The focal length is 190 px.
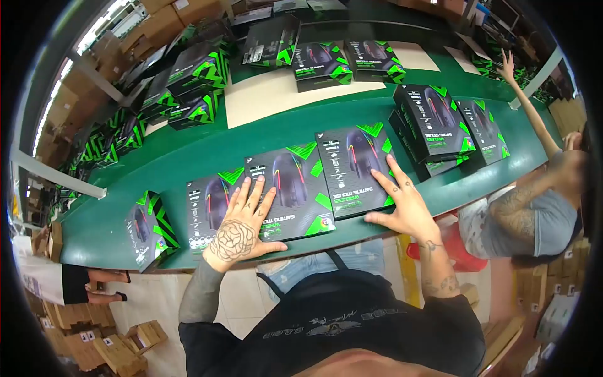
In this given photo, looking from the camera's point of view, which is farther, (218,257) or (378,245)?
(378,245)

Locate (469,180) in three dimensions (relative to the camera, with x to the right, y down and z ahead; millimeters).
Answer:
(460, -35, 384)

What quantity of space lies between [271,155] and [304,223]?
0.155 metres

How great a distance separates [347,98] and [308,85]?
0.110 m

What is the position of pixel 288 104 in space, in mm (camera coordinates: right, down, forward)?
(-41, -239, 478)

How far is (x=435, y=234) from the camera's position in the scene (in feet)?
0.975

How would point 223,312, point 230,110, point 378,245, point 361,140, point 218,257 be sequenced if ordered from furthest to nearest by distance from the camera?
point 223,312 > point 378,245 > point 230,110 > point 361,140 > point 218,257

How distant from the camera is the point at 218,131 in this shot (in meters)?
0.495

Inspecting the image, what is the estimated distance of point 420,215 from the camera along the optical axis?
0.306 m

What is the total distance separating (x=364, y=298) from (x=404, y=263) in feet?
2.684

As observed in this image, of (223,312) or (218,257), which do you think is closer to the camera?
(218,257)

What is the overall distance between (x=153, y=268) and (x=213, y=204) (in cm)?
30.8

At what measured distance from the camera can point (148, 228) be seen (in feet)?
1.229

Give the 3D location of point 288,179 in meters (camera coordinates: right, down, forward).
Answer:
(-0.030, -0.028, 0.379)

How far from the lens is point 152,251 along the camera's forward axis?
0.360 metres

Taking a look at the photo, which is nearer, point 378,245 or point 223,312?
point 378,245

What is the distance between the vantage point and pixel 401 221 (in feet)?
1.061

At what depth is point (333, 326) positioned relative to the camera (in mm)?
250

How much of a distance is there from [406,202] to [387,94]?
1.118ft

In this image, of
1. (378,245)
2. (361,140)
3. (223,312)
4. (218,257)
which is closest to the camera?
(218,257)

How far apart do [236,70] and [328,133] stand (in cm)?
45.0

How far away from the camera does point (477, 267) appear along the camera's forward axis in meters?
0.563

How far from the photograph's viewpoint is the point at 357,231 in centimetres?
39.8
